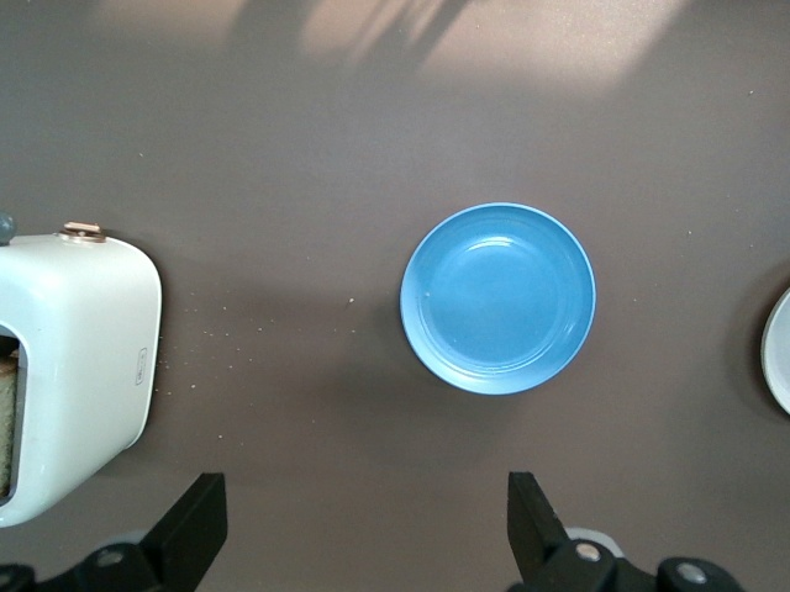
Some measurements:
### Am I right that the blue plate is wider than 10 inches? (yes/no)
No.

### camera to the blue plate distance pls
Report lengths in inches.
It's 19.7 inches away.

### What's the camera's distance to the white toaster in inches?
14.4 inches, roughly.

